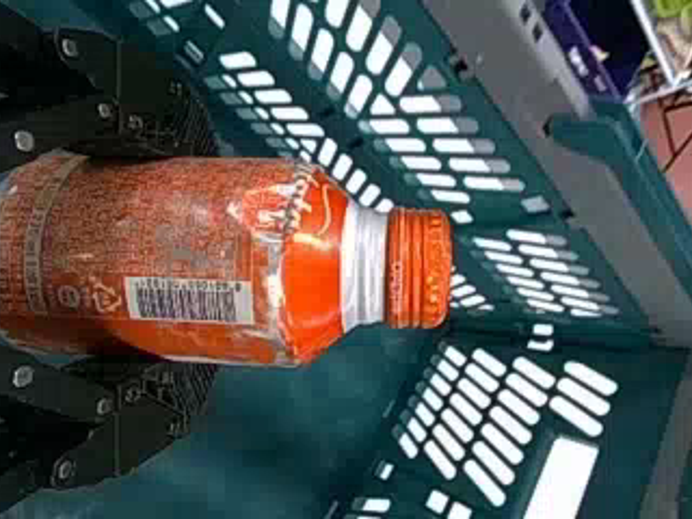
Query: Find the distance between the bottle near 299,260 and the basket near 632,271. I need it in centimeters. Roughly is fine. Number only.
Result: 18
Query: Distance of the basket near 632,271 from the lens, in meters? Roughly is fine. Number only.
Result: 0.22
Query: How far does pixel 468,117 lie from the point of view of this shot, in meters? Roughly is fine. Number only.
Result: 0.21
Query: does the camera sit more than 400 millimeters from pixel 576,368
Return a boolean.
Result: False
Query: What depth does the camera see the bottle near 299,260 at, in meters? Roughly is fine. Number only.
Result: 0.13
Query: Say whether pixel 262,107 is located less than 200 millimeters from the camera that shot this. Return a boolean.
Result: False
